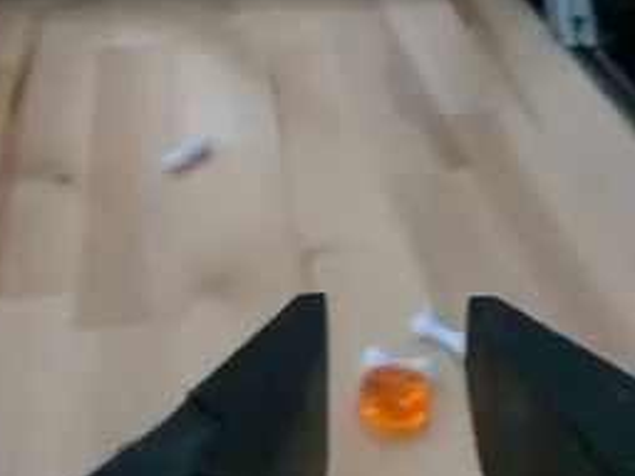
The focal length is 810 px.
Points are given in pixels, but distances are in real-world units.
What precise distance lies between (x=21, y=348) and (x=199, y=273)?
2.79 inches

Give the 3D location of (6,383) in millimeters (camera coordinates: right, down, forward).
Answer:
(-105, 49, 276)

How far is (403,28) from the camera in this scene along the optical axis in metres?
0.487

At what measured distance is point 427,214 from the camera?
0.353 m

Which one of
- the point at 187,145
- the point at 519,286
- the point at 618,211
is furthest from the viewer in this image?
the point at 187,145

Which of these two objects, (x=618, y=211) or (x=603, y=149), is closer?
(x=618, y=211)

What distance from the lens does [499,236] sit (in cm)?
34.3

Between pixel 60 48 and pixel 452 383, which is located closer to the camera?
pixel 452 383

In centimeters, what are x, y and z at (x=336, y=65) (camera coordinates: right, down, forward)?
(1.0, -9.7, 44.9)

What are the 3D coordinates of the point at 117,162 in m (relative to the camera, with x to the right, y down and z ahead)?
(-0.093, -0.036, 0.373)

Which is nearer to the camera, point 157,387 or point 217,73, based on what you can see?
point 157,387

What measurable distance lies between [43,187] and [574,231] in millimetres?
234

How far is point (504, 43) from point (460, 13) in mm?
44

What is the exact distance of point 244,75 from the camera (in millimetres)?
438

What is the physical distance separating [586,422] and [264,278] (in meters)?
0.251

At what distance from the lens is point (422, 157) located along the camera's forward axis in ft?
1.260

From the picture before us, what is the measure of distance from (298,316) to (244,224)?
0.247 m

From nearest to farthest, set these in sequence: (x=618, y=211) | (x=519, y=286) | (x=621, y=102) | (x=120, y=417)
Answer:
(x=120, y=417) < (x=519, y=286) < (x=618, y=211) < (x=621, y=102)

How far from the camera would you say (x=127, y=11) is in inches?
19.30

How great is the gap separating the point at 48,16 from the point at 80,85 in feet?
0.287

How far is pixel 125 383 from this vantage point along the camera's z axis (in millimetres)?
278

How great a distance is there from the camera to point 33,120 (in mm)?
396

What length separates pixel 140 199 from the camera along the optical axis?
353mm
